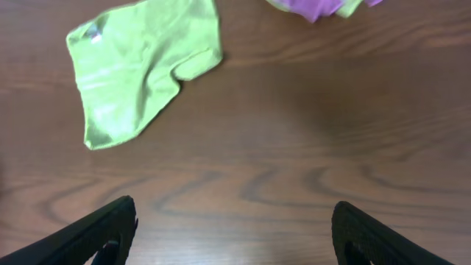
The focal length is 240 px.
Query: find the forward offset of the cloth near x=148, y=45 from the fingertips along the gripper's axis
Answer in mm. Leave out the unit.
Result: 398
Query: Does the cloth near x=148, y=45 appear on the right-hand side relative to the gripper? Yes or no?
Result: No
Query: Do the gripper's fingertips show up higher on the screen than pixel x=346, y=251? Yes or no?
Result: Yes
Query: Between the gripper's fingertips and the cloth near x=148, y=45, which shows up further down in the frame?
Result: The gripper's fingertips
